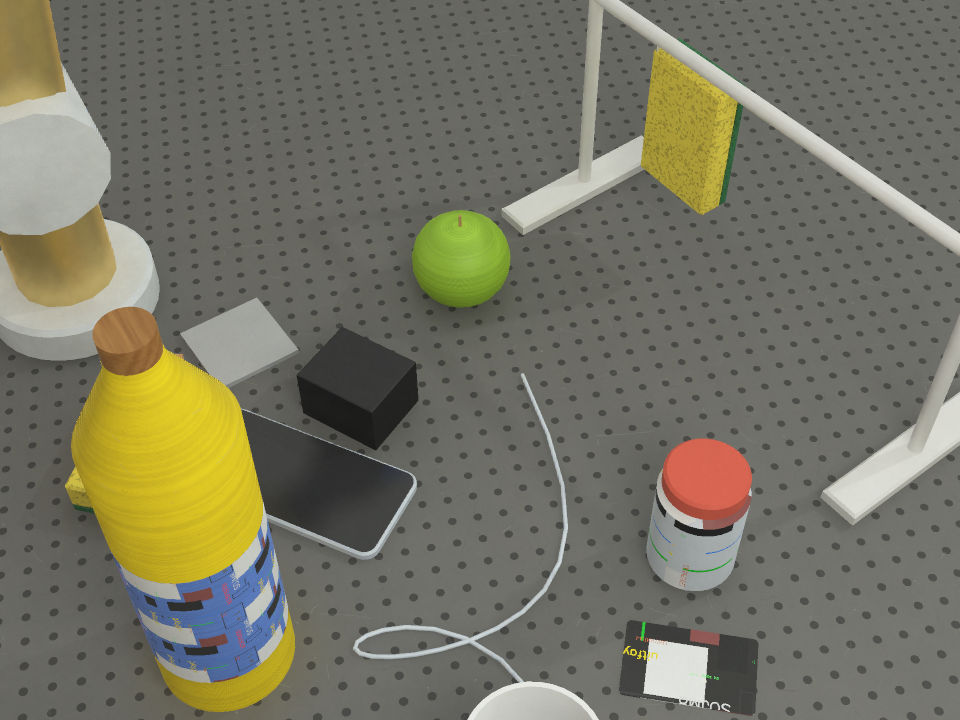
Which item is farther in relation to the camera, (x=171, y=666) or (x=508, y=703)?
(x=171, y=666)

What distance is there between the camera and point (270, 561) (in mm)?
753

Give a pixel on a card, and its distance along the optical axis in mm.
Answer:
(689, 667), 832 mm

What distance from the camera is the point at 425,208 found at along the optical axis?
3.675 ft

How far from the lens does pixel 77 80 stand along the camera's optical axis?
1.243m

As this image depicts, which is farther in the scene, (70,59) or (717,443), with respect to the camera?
(70,59)

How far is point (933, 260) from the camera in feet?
3.521

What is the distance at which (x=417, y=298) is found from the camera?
1.050 m

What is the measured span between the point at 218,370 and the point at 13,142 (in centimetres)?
23.2

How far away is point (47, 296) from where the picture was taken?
99.0 centimetres

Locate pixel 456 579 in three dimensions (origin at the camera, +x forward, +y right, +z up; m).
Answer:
(0.877, -0.016, -0.149)

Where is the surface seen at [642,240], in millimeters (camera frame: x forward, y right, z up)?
(1092, 137, 101)

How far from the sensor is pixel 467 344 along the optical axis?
1.017m

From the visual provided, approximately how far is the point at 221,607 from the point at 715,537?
30.8cm

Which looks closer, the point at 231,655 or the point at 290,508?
the point at 231,655

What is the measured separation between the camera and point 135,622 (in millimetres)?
858

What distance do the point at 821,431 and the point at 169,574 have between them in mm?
500

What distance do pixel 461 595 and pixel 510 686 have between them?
0.154 m
